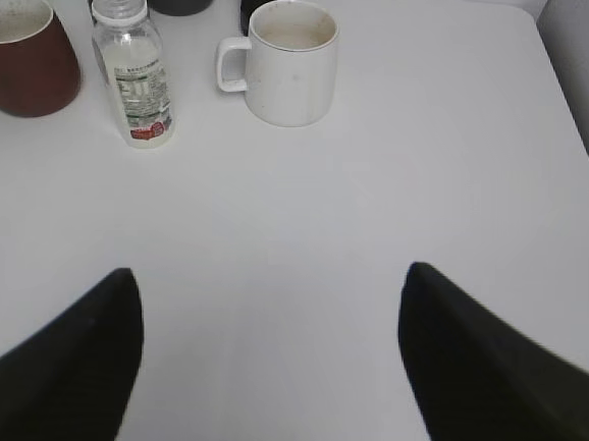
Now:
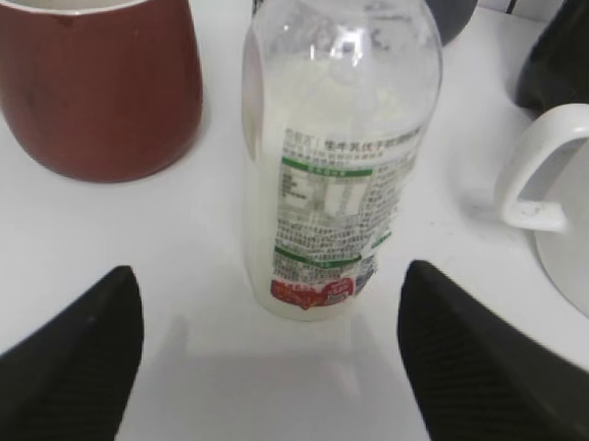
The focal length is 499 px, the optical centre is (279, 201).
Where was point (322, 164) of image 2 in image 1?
[129, 77]
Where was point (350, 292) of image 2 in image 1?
[163, 129]
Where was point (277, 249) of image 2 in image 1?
[127, 115]
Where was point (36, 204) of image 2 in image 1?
[13, 131]
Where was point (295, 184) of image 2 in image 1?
[123, 87]
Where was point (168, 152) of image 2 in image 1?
[69, 94]
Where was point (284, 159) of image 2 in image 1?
[117, 78]
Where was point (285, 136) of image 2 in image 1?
[114, 70]
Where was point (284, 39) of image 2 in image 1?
[104, 39]
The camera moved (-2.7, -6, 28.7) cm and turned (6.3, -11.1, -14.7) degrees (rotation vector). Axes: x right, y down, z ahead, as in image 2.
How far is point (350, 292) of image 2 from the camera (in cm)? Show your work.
Same point in image 1: (163, 129)
Lens distortion: small
With the camera's turn undone = (163, 129) rotated by (-6.3, 11.1, 14.7) degrees = (276, 171)
Parallax in y = 171 − 292 = -121 px
Pixels from centre = 171 − 201 = -30 px
Depth = (focal length × move down − pixels from centre × move ahead) / parallax = (499 × (-6) − (-30) × 28.7) / (-121) = (-2994 − (-861)) / (-121) = -2133 / (-121) = 17.6 cm
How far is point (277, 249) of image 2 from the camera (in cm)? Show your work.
Same point in image 1: (127, 115)
Lens distortion: small
With the camera's turn undone = (127, 115) rotated by (-6.3, 11.1, 14.7) degrees = (247, 150)
Parallax in y = 150 − 249 = -99 px
Pixels from centre = 150 − 201 = -51 px
Depth = (focal length × move down − pixels from centre × move ahead) / parallax = (499 × (-6) − (-51) × 28.7) / (-99) = (-2994 − (-1463.7)) / (-99) = -1530.3 / (-99) = 15.5 cm
